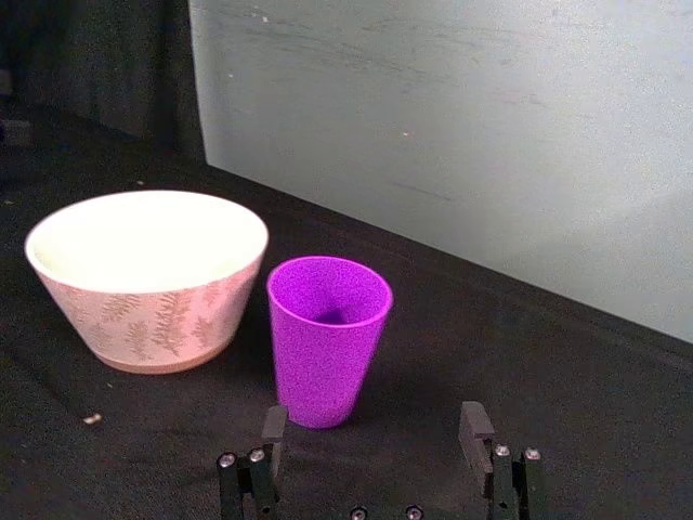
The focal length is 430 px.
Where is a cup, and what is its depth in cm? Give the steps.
Position in the image: (330, 303)
Endpoints: (327, 257), (341, 422)
Apparent size = sqrt((341 - 327)**2 + (422 - 257)**2) = 166 px
Real size ~ 9.6 cm
Depth = focal length * real size / apparent size = 430 * 9.6 / 166 = 24.9 cm
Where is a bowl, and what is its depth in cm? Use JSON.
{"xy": [149, 271], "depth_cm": 32.1}
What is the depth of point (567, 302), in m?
0.401
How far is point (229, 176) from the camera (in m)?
0.569
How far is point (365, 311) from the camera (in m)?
0.248
